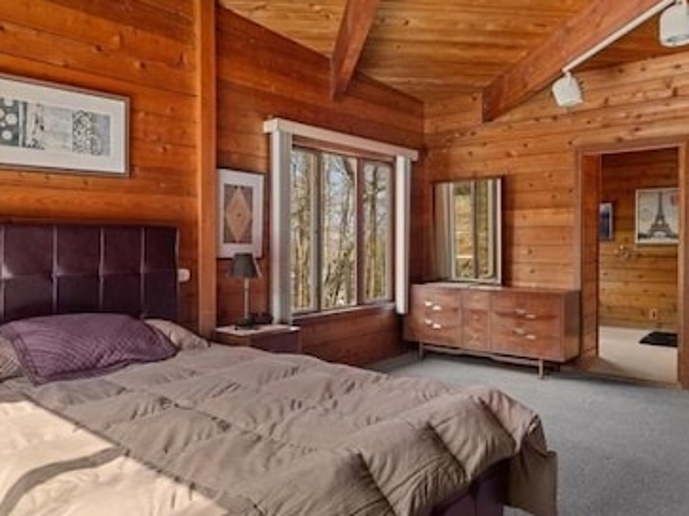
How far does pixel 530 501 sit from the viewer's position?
2.17m

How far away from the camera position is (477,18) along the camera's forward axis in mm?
4127

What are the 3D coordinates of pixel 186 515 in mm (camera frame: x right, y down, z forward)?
(-333, 538, 1182)

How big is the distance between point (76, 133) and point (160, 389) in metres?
1.75

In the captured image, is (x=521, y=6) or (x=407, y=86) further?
(x=407, y=86)

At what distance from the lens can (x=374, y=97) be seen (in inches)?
216

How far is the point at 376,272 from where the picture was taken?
5.73m

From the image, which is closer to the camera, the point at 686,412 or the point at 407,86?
the point at 686,412

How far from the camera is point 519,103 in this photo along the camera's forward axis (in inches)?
216

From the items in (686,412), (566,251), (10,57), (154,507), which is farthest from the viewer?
(566,251)

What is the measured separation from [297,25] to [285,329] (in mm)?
2262

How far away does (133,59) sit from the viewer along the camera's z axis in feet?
11.2

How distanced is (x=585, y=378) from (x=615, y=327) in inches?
133

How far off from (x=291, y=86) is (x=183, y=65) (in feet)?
3.46

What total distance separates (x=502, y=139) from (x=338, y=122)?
5.78 ft

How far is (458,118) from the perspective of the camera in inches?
238

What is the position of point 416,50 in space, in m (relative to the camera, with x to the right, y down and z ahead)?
(0.56, -1.67, 4.68)

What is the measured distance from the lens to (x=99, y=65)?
325 cm

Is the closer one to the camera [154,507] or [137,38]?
[154,507]

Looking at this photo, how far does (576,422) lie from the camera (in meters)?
4.05

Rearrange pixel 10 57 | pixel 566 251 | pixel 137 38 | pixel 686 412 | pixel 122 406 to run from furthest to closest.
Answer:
pixel 566 251 > pixel 686 412 > pixel 137 38 > pixel 10 57 > pixel 122 406

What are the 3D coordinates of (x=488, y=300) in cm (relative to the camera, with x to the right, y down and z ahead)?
(128, 38, 540)

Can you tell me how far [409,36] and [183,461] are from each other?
12.5ft
